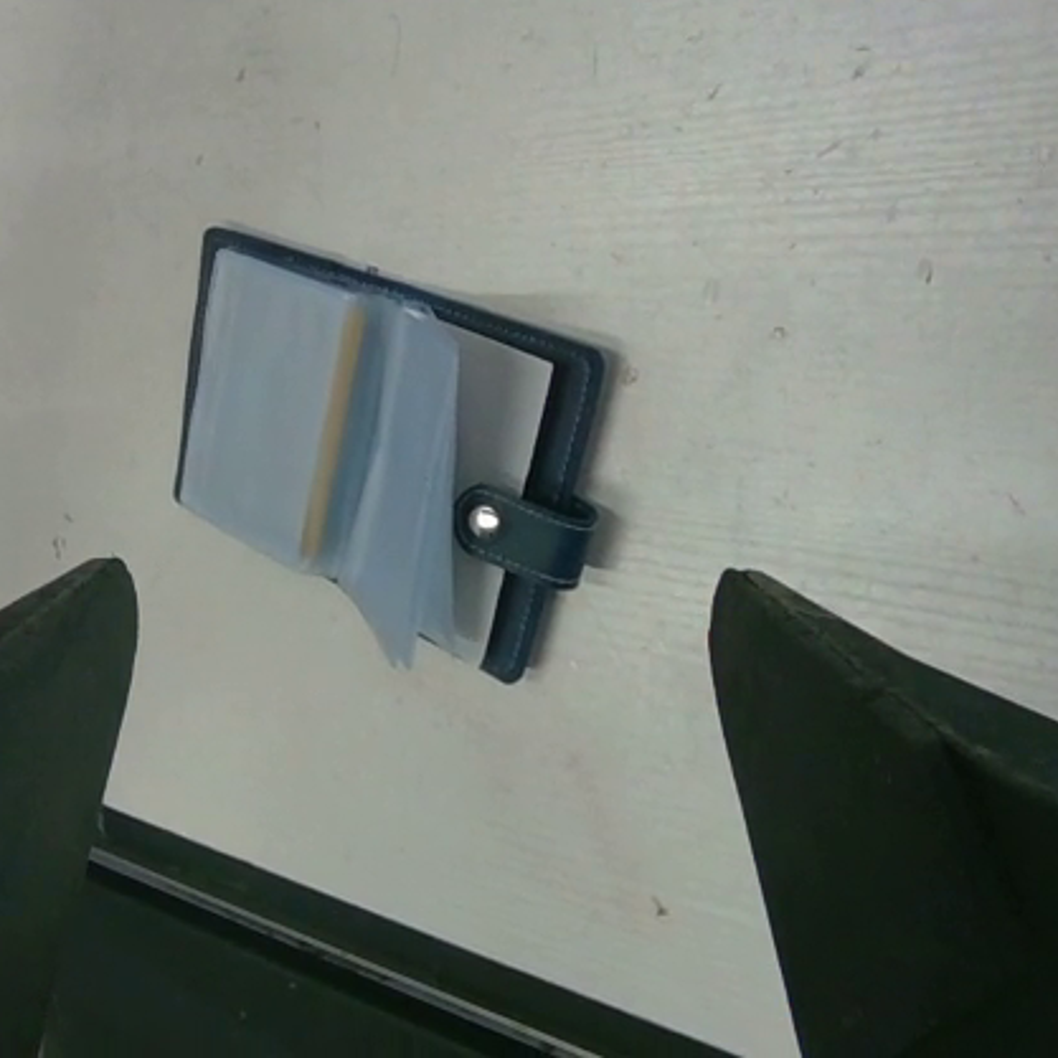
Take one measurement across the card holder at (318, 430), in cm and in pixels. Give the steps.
Actual span ≈ 10.0 cm
Opposite edges: (339, 583), (426, 292)
Span in pixels = √((426 - 339)² + (583 - 292)²) = 304 px
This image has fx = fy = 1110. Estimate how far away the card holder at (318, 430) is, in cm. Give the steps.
Depth = focal length × actual span / span in pixels = 1110 × 10.0 / 304 = 36.5 cm
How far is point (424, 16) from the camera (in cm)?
33.1
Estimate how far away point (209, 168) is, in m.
0.39
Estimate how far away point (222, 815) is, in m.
0.42
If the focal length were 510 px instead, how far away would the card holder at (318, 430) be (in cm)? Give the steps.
Depth = focal length × actual span / span in pixels = 510 × 10.0 / 304 = 16.8 cm
